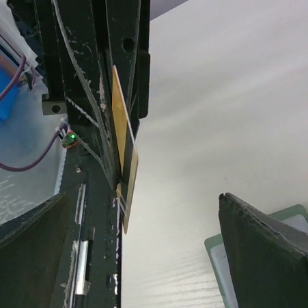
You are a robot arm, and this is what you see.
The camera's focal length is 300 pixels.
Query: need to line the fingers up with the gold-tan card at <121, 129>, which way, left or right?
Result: Left
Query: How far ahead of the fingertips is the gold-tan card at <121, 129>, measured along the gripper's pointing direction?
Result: 34 millimetres
